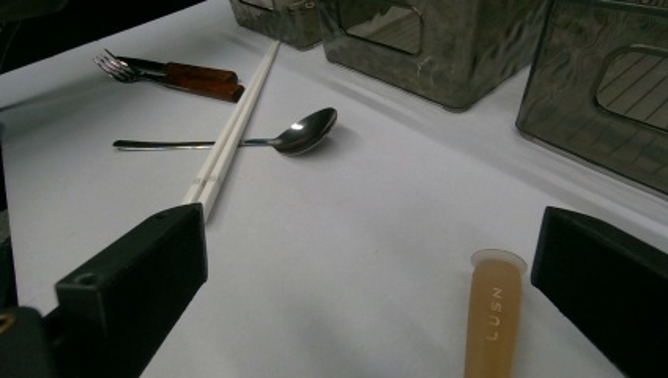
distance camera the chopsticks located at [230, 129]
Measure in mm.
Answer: 258 mm
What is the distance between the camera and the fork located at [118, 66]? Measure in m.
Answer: 0.368 m
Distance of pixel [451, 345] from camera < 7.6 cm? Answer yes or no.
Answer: no
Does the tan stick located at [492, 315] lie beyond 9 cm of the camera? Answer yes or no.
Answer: yes
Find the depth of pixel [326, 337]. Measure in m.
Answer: 0.139 m
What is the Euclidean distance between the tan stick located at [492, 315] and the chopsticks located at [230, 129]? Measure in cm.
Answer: 21.1 cm
